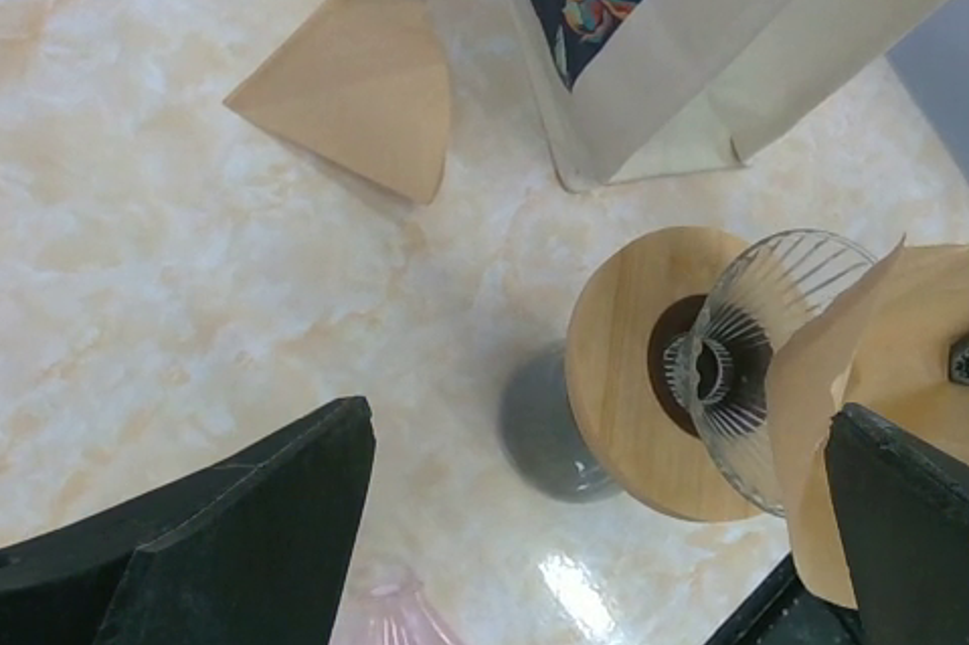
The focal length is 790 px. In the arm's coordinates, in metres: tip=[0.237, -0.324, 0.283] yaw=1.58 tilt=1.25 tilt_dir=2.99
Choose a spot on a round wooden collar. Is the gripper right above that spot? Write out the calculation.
Round wooden collar: pixel (648, 451)
Going straight down, the gripper lands at: (362, 532)
Gap right in the picture ≈ 0.079 m
Gap up in the picture ≈ 0.021 m
Picture right, in the arm's axes = (cos(yaw), sin(yaw)) = (cos(1.58), sin(1.58)) = (-0.009, 1.000)
Picture up, in the arm's axes = (-sin(yaw), cos(yaw)) = (-1.000, -0.009)
Move = gap right × picture right + gap up × picture up = 0.079 × (-0.009, 1.000) + 0.021 × (-1.000, -0.009) = (-0.022, 0.079) m
Goal = tip + move = (0.237, -0.324) + (-0.022, 0.079) = (0.215, -0.245) m
Length of the move = √((-0.022)² + 0.079²) = 0.082 m
Lined up (within 0.02 m)? 0.082 ≥ 0.02, so no
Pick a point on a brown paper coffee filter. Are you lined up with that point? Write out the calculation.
Brown paper coffee filter: pixel (939, 292)
Going straight down, the gripper lands at: (362, 532)
Gap right in the picture ≈ 0.129 m
Gap up in the picture ≈ 0.057 m
Picture right, in the arm's axes = (cos(yaw), sin(yaw)) = (cos(1.58), sin(1.58)) = (-0.009, 1.000)
Picture up, in the arm's axes = (-sin(yaw), cos(yaw)) = (-1.000, -0.009)
Move = gap right × picture right + gap up × picture up = 0.129 × (-0.009, 1.000) + 0.057 × (-1.000, -0.009) = (-0.058, 0.128) m
Goal = tip + move = (0.237, -0.324) + (-0.058, 0.128) = (0.179, -0.196) m
Length of the move = √((-0.058)² + 0.128²) = 0.141 m
Lined up (within 0.02 m)? 0.141 ≥ 0.02, so no
